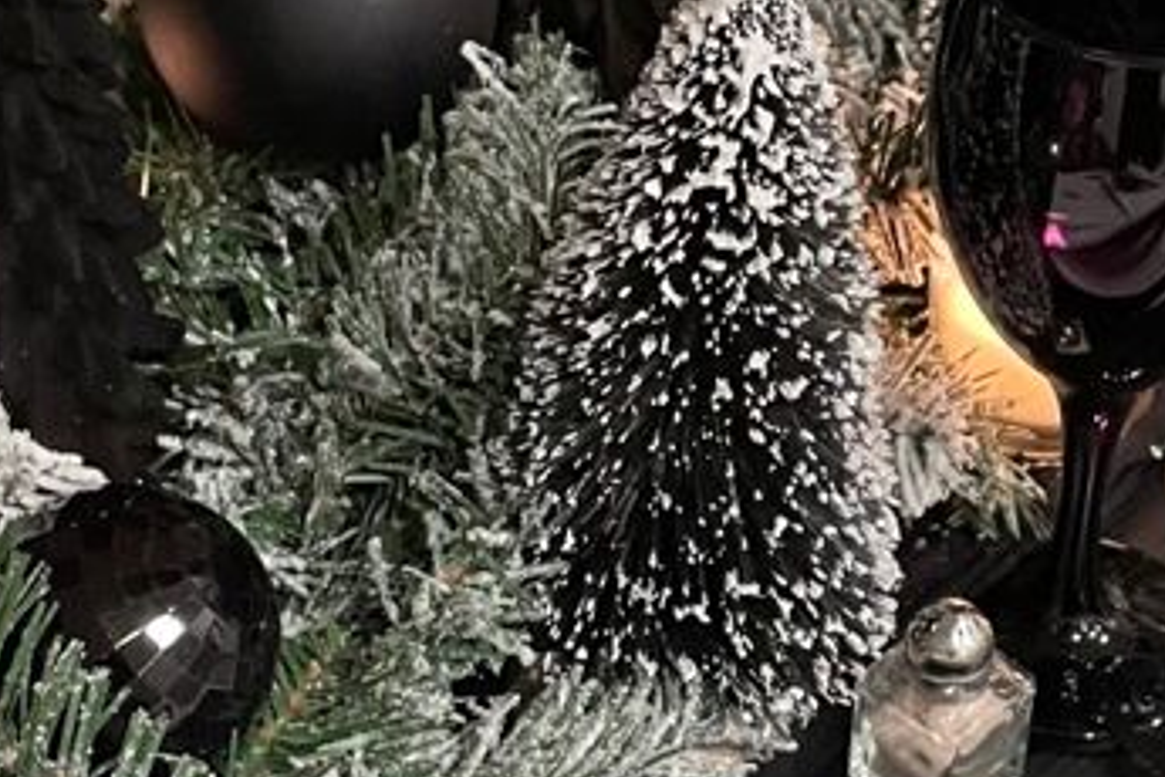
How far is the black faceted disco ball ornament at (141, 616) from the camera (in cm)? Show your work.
Edges: (68, 502), (265, 707)
Physical size ≈ 5.4 cm
Size in pixels = √((265 - 68)² + (707 - 502)²) = 284 px
Focal length ≈ 3150 px
Depth = focal length · physical size / size in pixels = 3150 · 5.4 / 284 = 59.9 cm
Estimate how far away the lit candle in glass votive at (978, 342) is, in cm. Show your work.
Edges: (928, 270), (1056, 444)
Physical size ≈ 5.1 cm
Size in pixels = √((1056 - 928)² + (444 - 270)²) = 216 px
Depth = focal length · physical size / size in pixels = 3150 · 5.1 / 216 = 74.4 cm
